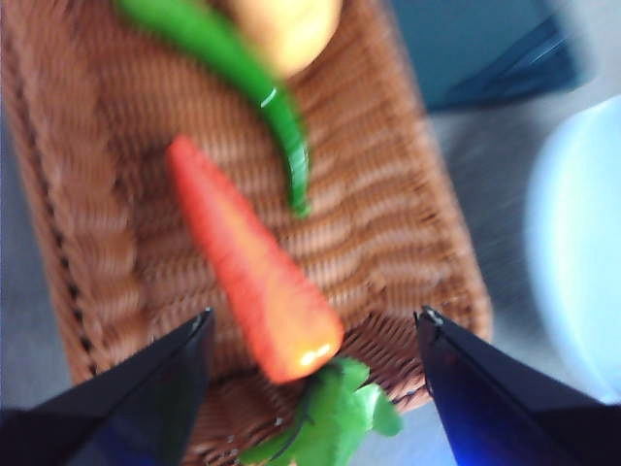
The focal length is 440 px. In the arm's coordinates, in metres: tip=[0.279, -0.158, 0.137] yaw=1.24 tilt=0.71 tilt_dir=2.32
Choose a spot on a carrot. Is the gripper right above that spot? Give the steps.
Carrot: pixel (247, 267)
Going straight down, the gripper lands at: (262, 331)
Error right in the picture ~ -0.006 m
Error up in the picture ~ 0.029 m
Picture right, in the arm's axes = (cos(yaw), sin(yaw)) = (cos(1.24), sin(1.24)) = (0.325, 0.946)
Picture up, in the arm's axes = (-sin(yaw), cos(yaw)) = (-0.946, 0.325)
Move = error right * picture right + error up * picture up = -0.006 * (0.325, 0.946) + 0.029 * (-0.946, 0.325) = (-0.029, 0.004) m
Goal = tip + move = (0.279, -0.158) + (-0.029, 0.004) = (0.250, -0.154) m
Distance to move = sqrt((-0.029)**2 + 0.004**2) = 0.029 m
Lined up (within 0.02 m)? 0.029 >= 0.02, so no
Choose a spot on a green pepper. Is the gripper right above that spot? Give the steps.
Green pepper: pixel (243, 83)
Going straight down, the gripper lands at: (262, 331)
Error right in the picture ~ -0.008 m
Error up in the picture ~ 0.136 m
Picture right, in the arm's axes = (cos(yaw), sin(yaw)) = (cos(1.24), sin(1.24)) = (0.325, 0.946)
Picture up, in the arm's axes = (-sin(yaw), cos(yaw)) = (-0.946, 0.325)
Move = error right * picture right + error up * picture up = -0.008 * (0.325, 0.946) + 0.136 * (-0.946, 0.325) = (-0.131, 0.037) m
Goal = tip + move = (0.279, -0.158) + (-0.131, 0.037) = (0.148, -0.121) m
Distance to move = sqrt((-0.131)**2 + 0.037**2) = 0.136 m
Lined up (within 0.02 m)? 0.136 >= 0.02, so no
